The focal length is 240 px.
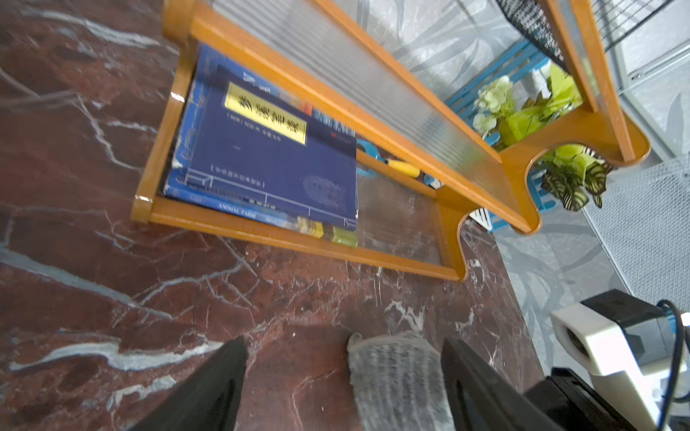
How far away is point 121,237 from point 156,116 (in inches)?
4.90

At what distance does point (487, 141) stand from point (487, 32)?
22.1 cm

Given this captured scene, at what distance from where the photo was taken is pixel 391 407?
23.0 cm

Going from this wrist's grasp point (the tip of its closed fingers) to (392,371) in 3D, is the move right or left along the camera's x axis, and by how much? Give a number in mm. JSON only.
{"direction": "right", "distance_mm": 48}

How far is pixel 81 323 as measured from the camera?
0.163m

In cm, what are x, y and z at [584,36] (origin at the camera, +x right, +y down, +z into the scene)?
(18.1, -12.5, 18.0)

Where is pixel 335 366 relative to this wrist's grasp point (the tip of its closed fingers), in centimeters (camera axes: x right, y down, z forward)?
(-0.9, 10.4, 16.7)

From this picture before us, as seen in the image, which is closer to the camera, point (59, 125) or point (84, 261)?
point (84, 261)

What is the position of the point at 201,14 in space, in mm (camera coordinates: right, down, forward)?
(-70, -92, 118)

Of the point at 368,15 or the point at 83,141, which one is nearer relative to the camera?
the point at 83,141

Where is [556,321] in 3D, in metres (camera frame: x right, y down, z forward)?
(0.155, 0.073, 0.176)

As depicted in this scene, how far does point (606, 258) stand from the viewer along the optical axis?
58.4cm

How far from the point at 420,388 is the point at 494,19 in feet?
2.040

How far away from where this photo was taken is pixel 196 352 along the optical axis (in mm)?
194

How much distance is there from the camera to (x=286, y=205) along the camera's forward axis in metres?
0.249

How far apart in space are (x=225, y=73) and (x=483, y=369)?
30.3cm

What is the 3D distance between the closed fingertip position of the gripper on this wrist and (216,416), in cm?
4.6

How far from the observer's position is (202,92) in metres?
0.229

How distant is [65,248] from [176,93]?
0.452ft

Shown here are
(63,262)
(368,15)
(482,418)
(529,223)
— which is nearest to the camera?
(482,418)

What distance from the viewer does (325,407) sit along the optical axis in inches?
9.39

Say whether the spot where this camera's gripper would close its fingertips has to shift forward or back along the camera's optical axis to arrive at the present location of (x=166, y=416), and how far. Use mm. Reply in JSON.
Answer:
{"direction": "back", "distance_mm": 36}

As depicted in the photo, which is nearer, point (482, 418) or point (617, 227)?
point (482, 418)

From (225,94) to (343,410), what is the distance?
32.6cm

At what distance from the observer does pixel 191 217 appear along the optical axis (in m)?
0.207

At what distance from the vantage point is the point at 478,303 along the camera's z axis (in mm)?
513

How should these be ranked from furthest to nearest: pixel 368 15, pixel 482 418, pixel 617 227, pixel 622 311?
pixel 617 227, pixel 368 15, pixel 622 311, pixel 482 418
